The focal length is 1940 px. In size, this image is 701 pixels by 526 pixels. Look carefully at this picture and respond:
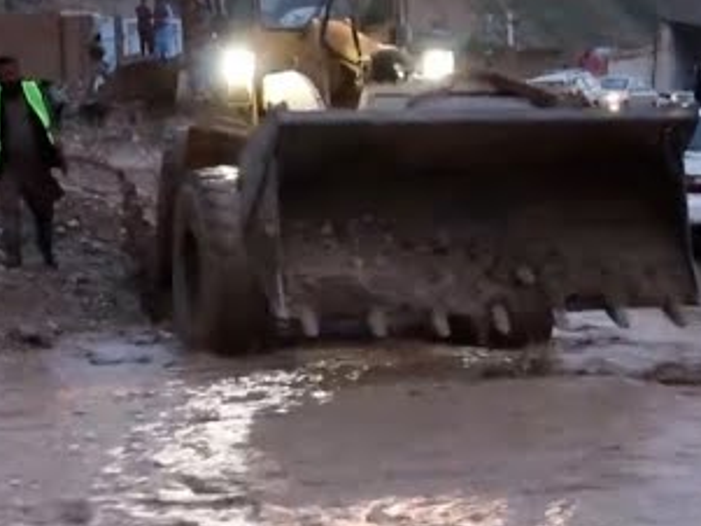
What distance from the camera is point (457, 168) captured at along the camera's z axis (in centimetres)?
1092

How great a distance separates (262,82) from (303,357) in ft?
6.40

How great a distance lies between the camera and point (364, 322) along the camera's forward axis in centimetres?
1084

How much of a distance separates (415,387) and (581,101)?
2336 millimetres

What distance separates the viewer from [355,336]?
39.8ft

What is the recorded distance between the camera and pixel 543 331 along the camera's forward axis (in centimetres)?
1198

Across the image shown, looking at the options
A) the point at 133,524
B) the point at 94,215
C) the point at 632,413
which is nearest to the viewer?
the point at 133,524

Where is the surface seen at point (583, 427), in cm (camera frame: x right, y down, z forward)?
(115, 81, 956)

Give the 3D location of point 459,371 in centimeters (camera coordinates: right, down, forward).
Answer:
(63, 62, 1107)

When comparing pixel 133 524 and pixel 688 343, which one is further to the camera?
pixel 688 343

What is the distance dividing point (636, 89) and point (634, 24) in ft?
141

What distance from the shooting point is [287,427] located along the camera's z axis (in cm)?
963

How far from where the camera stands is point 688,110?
11.0m

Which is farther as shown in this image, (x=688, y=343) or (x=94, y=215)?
(x=94, y=215)

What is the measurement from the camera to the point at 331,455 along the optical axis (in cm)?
902

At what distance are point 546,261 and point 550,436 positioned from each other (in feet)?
5.85

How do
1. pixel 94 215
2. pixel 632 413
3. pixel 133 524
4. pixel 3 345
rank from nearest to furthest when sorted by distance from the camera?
pixel 133 524 → pixel 632 413 → pixel 3 345 → pixel 94 215

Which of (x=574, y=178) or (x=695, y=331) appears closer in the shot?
(x=574, y=178)

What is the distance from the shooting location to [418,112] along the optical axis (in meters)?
10.7

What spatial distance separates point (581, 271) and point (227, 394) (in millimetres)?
2104

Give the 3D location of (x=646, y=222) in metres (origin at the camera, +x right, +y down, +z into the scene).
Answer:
(1.69, -0.23, 11.01)

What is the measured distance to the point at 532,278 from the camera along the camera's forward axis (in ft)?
35.4

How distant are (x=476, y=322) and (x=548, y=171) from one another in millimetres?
957
